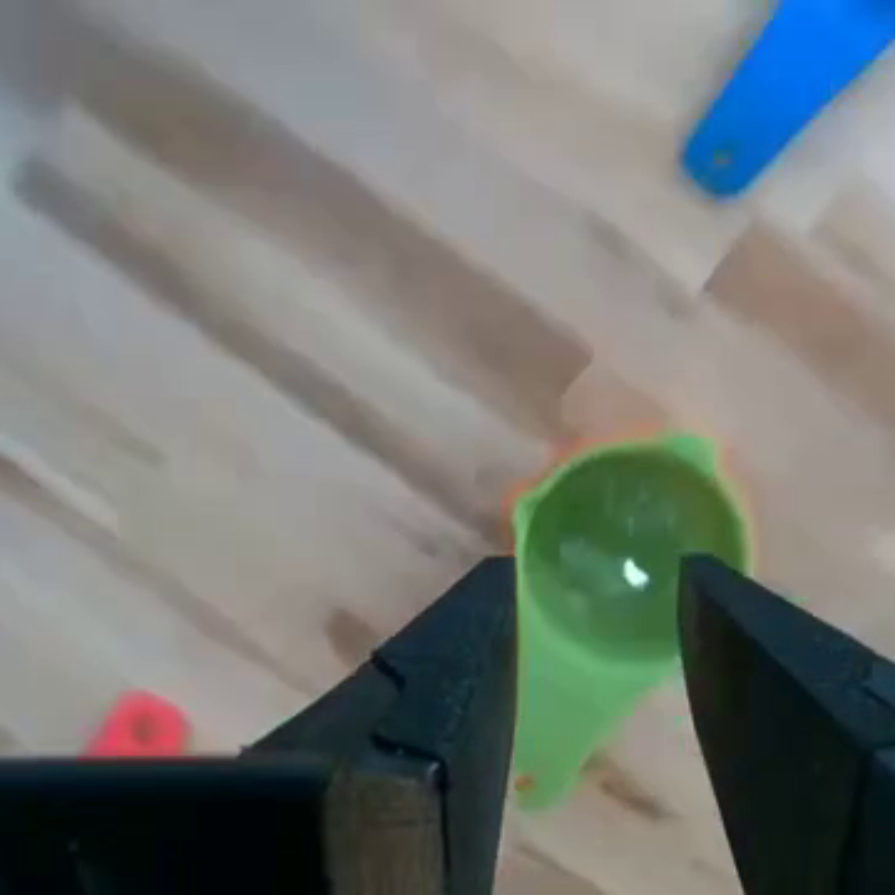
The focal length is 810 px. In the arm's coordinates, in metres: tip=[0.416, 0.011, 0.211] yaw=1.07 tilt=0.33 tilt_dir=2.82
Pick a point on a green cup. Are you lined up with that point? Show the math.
Green cup: at (627, 538)
Where the gripper would land: (590, 485)
Gap right in the image ~ 0.013 m
Gap up in the image ~ -0.019 m
Image right, in the arm's axes = (cos(yaw), sin(yaw)) = (cos(1.07), sin(1.07)) = (0.480, 0.877)
Image up, in the arm's axes = (-sin(yaw), cos(yaw)) = (-0.877, 0.480)
Move = gap right * image right + gap up * image up = 0.013 * (0.480, 0.877) + (-0.019) * (-0.877, 0.480) = (0.023, 0.002) m
New position = tip + move = (0.416, 0.011) + (0.023, 0.002) = (0.439, 0.013) m
Length of the move = sqrt(0.023**2 + 0.002**2) = 0.023 m
Lined up (within 0.02 m)? 0.023 >= 0.02, so no
